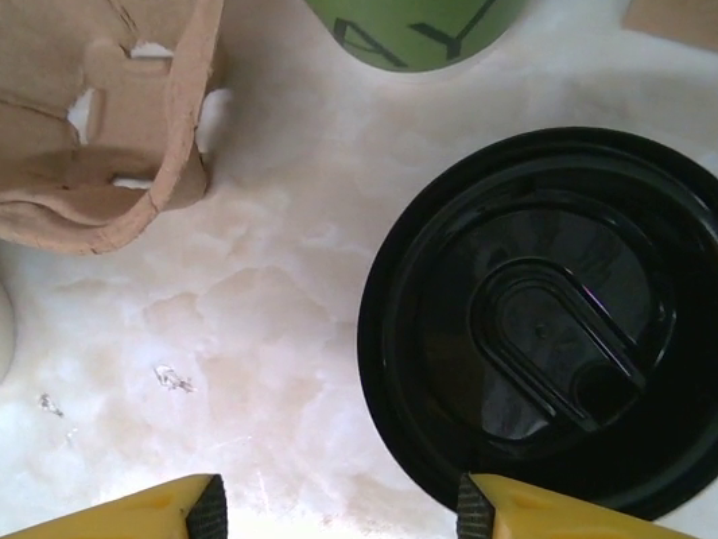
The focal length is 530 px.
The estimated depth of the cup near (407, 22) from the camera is 4.9 inches.
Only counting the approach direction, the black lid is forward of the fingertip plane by 2.2 inches.
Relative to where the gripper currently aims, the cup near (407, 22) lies 0.6 inches right and 3.1 inches up.
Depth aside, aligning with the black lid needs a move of 2.4 inches right and 0.1 inches up.
